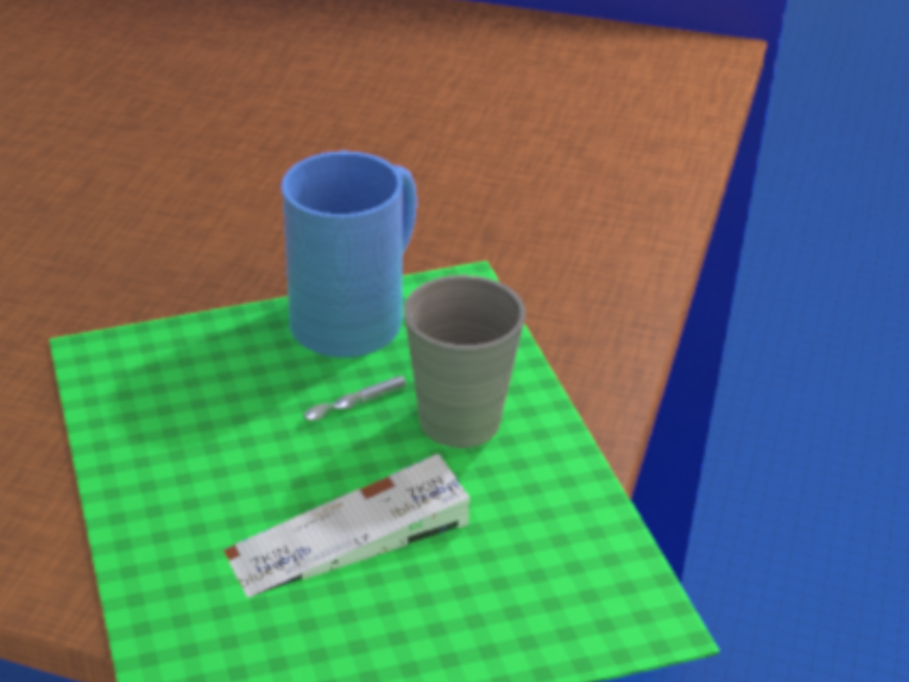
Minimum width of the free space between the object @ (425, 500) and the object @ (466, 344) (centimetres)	2.9
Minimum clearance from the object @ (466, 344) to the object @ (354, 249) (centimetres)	5.2
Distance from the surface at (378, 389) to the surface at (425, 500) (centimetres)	11.6
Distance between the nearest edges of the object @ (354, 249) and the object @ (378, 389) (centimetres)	3.7
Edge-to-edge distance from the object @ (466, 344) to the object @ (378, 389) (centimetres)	1.8
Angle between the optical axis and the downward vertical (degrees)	52
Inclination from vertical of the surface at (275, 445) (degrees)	90
